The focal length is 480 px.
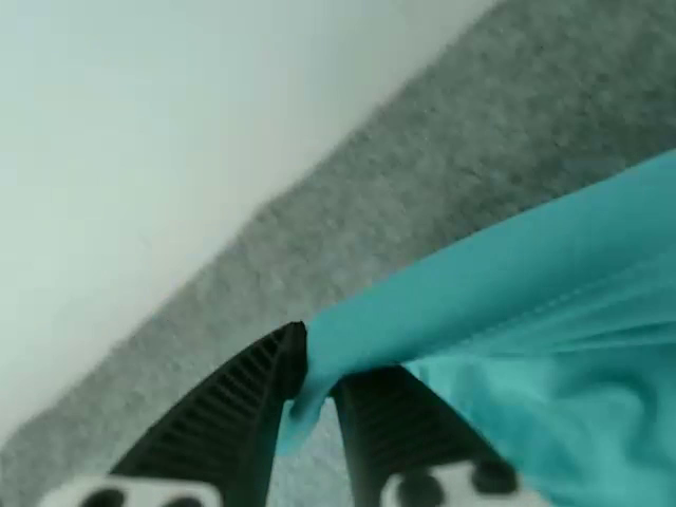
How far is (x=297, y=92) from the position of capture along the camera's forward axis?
11.26 inches

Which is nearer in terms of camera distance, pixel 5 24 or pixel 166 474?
pixel 166 474

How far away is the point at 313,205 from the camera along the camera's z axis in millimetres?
325

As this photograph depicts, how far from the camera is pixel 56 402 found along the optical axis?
0.438 metres

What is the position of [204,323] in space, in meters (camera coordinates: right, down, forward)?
(-0.098, 0.051, 0.355)

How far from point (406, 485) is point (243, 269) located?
28.4cm

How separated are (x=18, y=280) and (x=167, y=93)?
0.165 metres

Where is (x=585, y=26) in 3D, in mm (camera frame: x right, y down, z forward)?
(131, -120, 251)

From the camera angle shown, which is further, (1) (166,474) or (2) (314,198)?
(2) (314,198)

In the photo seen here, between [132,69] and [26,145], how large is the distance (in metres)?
0.065

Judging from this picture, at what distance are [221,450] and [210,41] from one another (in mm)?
210

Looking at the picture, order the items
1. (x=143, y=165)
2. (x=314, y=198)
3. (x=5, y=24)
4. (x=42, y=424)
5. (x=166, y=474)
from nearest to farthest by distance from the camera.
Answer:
(x=166, y=474) < (x=5, y=24) < (x=143, y=165) < (x=314, y=198) < (x=42, y=424)

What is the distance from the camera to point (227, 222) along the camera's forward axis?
0.348 m

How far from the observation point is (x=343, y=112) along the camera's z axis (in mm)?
313

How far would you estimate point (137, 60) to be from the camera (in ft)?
0.747

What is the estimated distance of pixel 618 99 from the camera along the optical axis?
0.764 ft

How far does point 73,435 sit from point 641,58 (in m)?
0.484

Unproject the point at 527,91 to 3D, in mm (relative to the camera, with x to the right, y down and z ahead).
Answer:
(104, -89, 260)

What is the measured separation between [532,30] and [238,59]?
164 millimetres

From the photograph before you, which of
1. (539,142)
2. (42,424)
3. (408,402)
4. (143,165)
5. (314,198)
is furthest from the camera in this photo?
(42,424)

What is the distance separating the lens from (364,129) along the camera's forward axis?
317mm

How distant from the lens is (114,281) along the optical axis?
348 mm

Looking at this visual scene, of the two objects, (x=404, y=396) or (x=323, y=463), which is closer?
(x=404, y=396)
